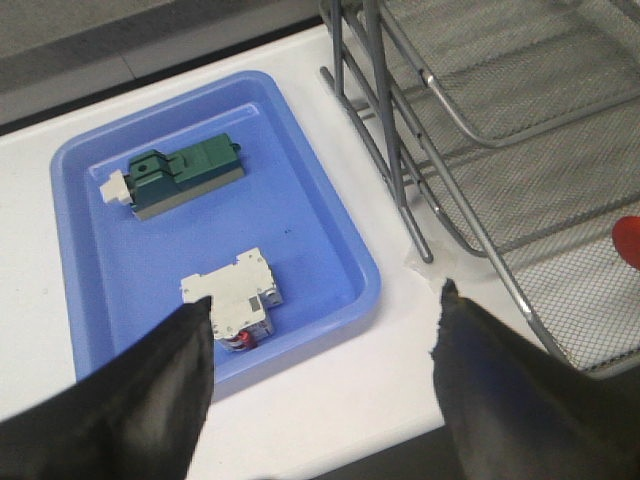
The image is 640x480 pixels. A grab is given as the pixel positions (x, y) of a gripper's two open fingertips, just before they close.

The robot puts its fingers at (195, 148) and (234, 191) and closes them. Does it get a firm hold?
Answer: Yes

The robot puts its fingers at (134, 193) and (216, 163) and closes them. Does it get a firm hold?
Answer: No

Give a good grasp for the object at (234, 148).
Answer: [[166, 149], [186, 210]]

